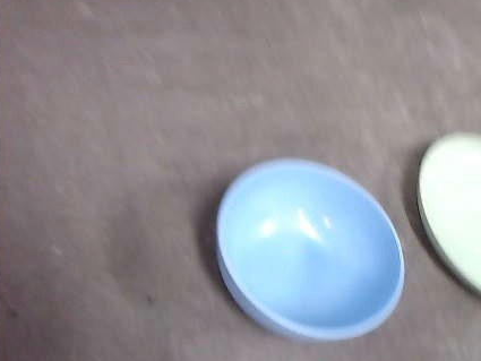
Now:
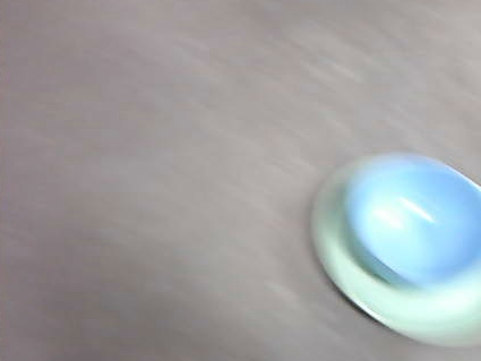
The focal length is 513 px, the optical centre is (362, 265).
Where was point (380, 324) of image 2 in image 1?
[443, 268]
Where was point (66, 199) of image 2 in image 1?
[198, 48]
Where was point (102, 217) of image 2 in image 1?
[226, 76]
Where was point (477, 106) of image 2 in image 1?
out of view
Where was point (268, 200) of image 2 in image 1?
[370, 127]
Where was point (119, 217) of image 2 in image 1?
[241, 83]
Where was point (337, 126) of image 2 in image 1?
[440, 95]
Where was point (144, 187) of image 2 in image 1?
[268, 69]
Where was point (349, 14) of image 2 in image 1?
[467, 14]
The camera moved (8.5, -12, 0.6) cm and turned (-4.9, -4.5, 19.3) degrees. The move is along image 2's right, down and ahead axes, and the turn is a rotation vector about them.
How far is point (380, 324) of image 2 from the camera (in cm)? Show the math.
Same point in image 1: (443, 268)
Lens distortion: small
Corrected for the turn = (443, 268) rotated by (4.9, 4.5, -19.3) degrees = (474, 190)
Shift in y = 190 - 324 = -134 px
Pixels from centre = 190 - 265 = -75 px
Depth = (focal length * move down - pixels from centre * move ahead) / shift = (513 * (-12) - (-75) * 0.6) / (-134) = (-6156 - (-45)) / (-134) = -6111 / (-134) = 45.6 cm
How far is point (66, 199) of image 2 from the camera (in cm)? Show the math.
Same point in image 1: (198, 48)
Lens distortion: small
Corrected for the turn = (198, 48) rotated by (4.9, 4.5, -19.3) degrees = (166, 63)
Shift in y = 63 - 199 = -136 px
Pixels from centre = 63 - 265 = -202 px
Depth = (focal length * move down - pixels from centre * move ahead) / shift = (513 * (-12) - (-202) * 0.6) / (-136) = (-6156 - (-121.2)) / (-136) = -6034.8 / (-136) = 44.4 cm
